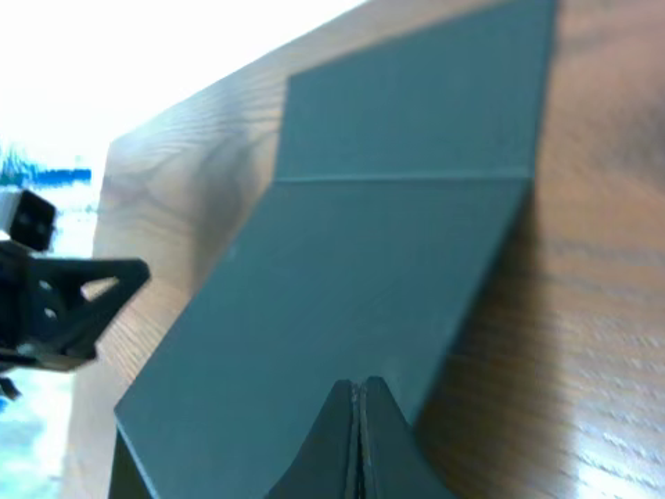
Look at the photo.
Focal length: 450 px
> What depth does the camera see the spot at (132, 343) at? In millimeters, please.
572 millimeters
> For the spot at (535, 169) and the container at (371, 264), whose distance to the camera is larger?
The container at (371, 264)
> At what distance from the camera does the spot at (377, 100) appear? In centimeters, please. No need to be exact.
24 centimeters
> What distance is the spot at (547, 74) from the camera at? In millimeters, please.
162 millimeters
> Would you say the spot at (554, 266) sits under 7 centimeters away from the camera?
No
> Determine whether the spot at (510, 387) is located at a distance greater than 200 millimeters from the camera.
No
